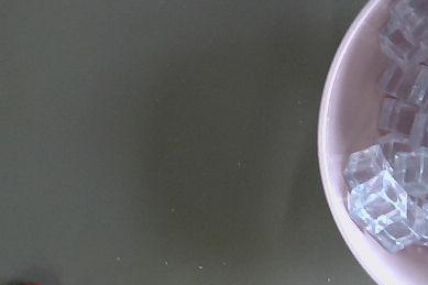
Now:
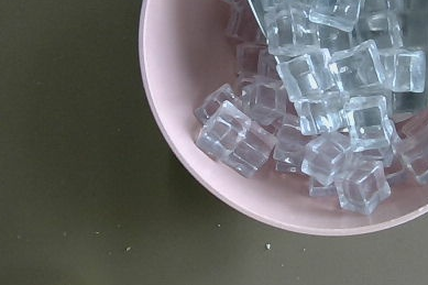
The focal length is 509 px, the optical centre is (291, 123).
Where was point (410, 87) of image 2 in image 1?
out of view
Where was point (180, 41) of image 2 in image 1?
[344, 96]
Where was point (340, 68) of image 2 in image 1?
out of view
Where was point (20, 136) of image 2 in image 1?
[135, 154]
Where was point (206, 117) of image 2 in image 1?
[354, 180]
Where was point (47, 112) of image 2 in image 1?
[167, 134]
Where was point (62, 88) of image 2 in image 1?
[186, 111]
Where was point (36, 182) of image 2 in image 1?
[145, 204]
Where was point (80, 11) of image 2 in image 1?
[218, 32]
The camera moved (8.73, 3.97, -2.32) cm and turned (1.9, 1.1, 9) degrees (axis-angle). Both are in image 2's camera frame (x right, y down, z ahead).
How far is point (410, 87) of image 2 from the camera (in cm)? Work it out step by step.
In image 1: out of view, so can't triangulate
Estimated depth ≈ 27.3 cm
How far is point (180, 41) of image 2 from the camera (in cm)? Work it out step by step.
In image 1: (344, 96)
Lens distortion: small
Without the rotation = (344, 96) rotated by (-1.9, -1.1, -9) degrees = (331, 106)
Shift in x = 331 − 180 = 151 px
Pixels from centre = 331 − 291 = 40 px
Depth = (focal length × move right − pixels from centre × move ahead) ÷ shift = (509 × 8.73 − 40 × (-2.32)) ÷ 151 = (4443.57 − (-92.8)) ÷ 151 = 4536.37 ÷ 151 = 30.0 cm
